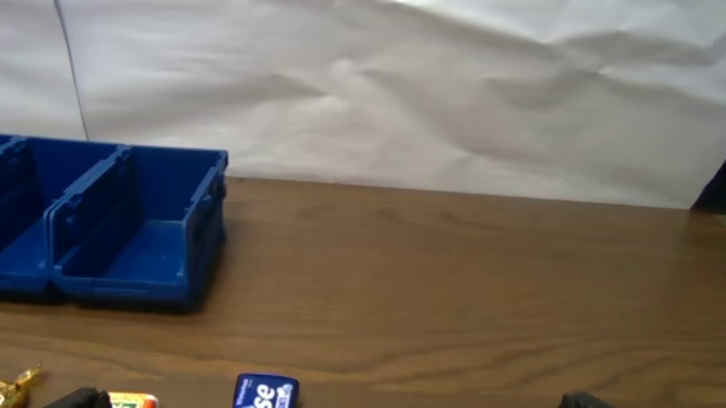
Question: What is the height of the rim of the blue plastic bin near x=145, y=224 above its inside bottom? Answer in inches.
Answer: 3.1 inches

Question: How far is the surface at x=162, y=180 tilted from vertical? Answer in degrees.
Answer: 3 degrees

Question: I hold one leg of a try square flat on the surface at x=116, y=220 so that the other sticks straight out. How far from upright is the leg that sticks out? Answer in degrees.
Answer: 88 degrees

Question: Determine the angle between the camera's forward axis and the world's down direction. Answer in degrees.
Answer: 64 degrees

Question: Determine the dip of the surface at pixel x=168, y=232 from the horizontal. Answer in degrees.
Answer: 1 degree

